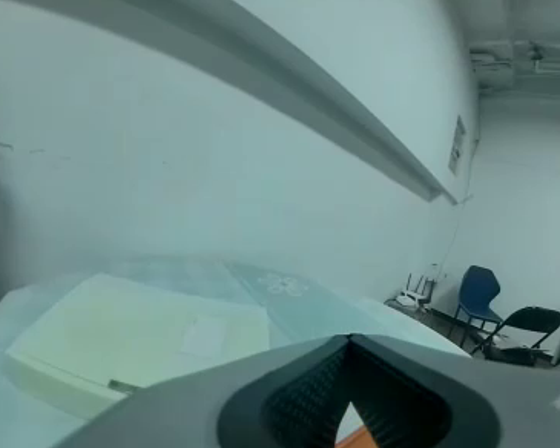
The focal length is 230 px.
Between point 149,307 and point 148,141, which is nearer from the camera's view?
point 149,307

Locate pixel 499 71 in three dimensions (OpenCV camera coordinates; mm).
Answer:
(2329, -1790, 1564)

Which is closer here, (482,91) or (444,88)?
(444,88)

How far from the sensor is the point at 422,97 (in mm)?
1184

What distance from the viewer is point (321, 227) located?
45.56 inches

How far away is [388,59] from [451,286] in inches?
103.35

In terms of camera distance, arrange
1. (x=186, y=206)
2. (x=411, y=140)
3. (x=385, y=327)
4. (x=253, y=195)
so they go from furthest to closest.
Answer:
(x=411, y=140)
(x=253, y=195)
(x=186, y=206)
(x=385, y=327)

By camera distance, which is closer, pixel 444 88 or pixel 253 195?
pixel 253 195

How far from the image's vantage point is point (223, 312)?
38.7 cm

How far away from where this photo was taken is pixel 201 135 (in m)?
0.736

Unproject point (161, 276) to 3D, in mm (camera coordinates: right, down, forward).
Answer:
(-313, 135, 596)

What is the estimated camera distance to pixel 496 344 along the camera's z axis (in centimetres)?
100.4

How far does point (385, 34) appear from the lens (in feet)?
2.820

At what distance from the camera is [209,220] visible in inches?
32.20

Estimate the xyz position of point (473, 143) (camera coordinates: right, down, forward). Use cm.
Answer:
(230.4, -103.2, 211.2)

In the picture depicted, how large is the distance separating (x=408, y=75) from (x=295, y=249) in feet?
3.802

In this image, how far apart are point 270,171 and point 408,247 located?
1.615m

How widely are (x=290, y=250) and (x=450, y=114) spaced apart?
1.818 m

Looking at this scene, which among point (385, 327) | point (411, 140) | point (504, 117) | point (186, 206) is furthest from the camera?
point (504, 117)

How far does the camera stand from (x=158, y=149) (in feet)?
2.206

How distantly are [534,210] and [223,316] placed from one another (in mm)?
3112

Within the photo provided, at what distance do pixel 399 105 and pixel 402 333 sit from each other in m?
1.134

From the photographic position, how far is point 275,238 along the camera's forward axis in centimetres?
100.2
